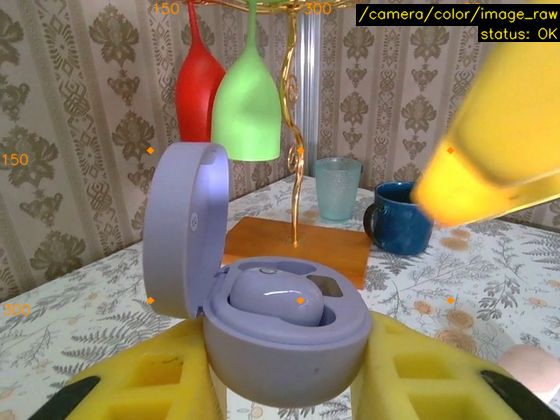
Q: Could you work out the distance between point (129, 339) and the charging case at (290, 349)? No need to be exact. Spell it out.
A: three hundred forty-eight millimetres
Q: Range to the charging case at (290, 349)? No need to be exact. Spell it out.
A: sixty-one millimetres
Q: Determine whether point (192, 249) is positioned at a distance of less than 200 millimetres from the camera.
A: yes
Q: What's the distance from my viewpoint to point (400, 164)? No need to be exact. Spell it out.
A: seven hundred thirty millimetres
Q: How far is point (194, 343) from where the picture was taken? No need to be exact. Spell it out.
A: seventy-three millimetres
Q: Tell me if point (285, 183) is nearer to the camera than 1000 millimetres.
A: yes
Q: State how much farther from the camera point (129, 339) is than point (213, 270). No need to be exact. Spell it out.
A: two hundred fifty-nine millimetres
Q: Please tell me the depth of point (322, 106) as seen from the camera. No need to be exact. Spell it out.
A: eight hundred one millimetres
